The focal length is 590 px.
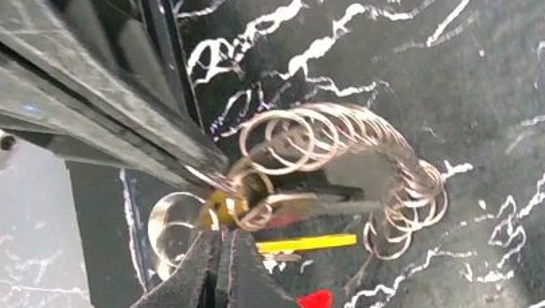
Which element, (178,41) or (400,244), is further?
(178,41)

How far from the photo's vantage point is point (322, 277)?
0.292 metres

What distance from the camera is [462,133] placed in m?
0.264

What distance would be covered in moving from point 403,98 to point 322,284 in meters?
0.100

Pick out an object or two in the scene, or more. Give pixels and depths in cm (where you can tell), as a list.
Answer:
- silvery key (315,203): 17.7 cm
- keyring (366,128)

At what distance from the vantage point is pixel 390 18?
29.6 cm

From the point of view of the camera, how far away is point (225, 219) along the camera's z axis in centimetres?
15.8

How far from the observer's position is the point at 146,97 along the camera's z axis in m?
0.152

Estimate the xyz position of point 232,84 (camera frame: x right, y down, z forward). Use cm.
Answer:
(-2.4, -4.2, 35.1)

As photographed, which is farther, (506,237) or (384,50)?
(384,50)

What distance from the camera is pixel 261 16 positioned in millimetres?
346

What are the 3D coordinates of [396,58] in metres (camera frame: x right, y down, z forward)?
(0.060, -0.047, 0.290)

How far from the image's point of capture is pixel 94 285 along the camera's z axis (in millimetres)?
393

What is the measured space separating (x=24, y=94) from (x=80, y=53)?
0.059 feet

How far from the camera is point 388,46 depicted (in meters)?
0.293

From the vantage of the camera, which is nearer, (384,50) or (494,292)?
(494,292)

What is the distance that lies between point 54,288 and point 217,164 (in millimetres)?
316
